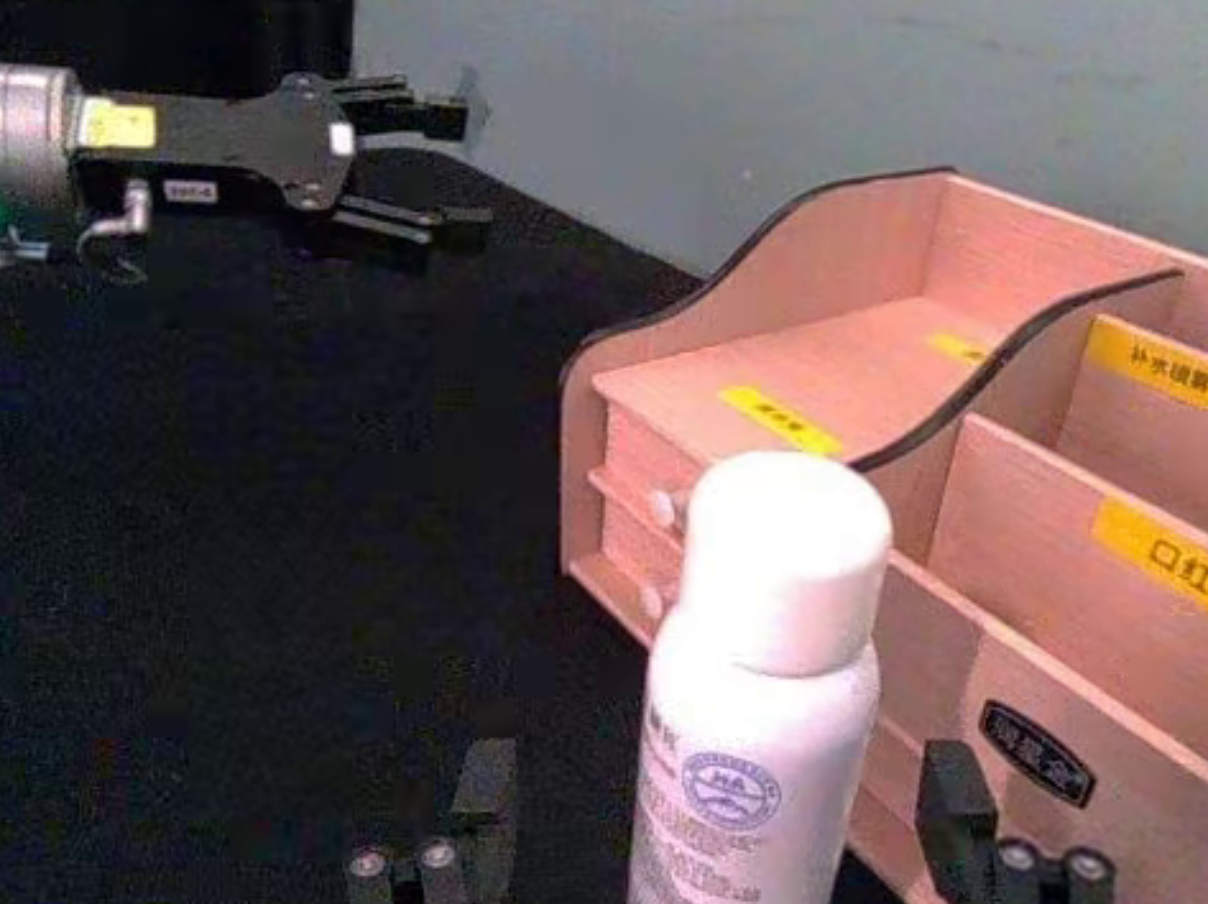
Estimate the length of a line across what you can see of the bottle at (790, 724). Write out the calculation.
Physical size ~ 4.1 cm
Edges: (645, 712), (869, 732)
Apparent size = sqrt((869 - 645)**2 + (732 - 712)**2) = 225 px
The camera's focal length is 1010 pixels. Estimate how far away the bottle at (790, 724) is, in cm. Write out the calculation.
Distance from the camera = focal length * physical size / apparent size = 1010 * 4.1 / 225 = 18.4 cm
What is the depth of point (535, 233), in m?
0.726
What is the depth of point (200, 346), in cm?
53.3
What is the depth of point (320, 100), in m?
0.407
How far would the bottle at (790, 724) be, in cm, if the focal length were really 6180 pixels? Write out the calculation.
Distance from the camera = focal length * physical size / apparent size = 6180 * 4.1 / 225 = 112.6 cm
